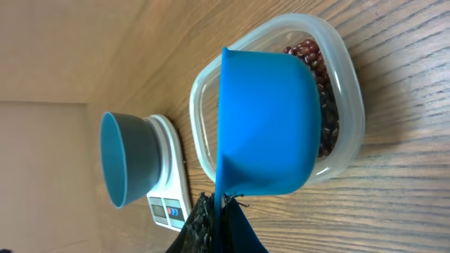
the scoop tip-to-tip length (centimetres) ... 7
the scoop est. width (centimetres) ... 5
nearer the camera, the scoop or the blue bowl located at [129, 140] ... scoop
